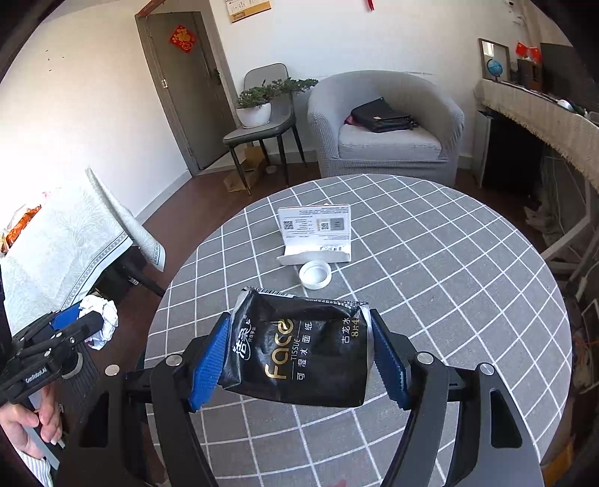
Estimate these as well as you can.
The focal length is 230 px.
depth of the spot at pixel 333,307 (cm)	10.8
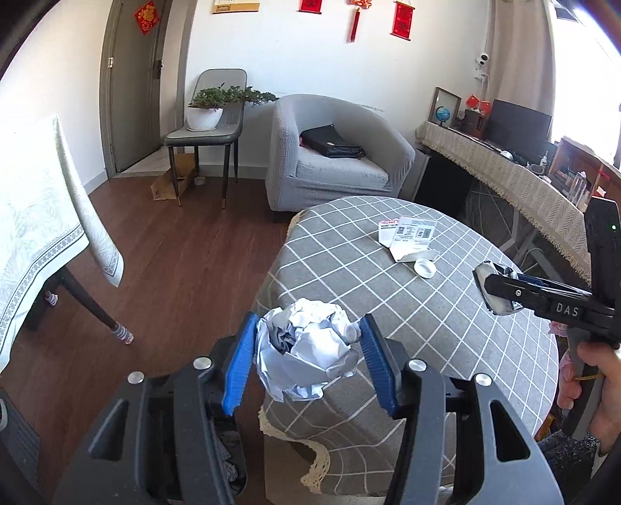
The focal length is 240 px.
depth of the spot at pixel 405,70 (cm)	117.9
